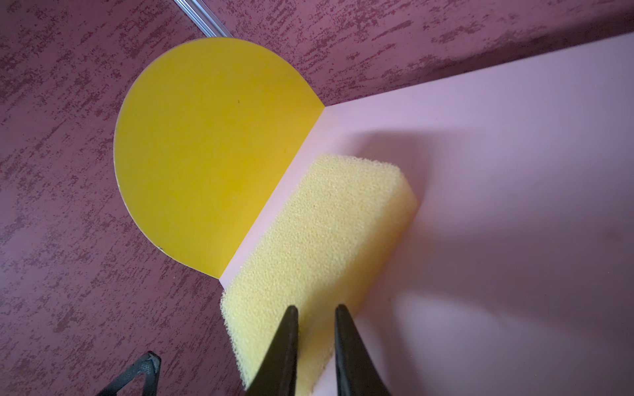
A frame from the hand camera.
> Can you tell if the rectangular yellow foam sponge near x=326, y=223 is more than 50 mm away from the camera?
yep
> I wonder if the wooden shelf near x=514, y=154 is further away from the camera than pixel x=334, y=57.
nope
> How far into the scene is pixel x=577, y=290, counting from the camera? Answer in mm. No need to be exact. Leave out the unit.
68
> Give the depth of pixel x=419, y=360 relative to the camera. Answer in mm. No need to be exact. Leave out the unit.
83
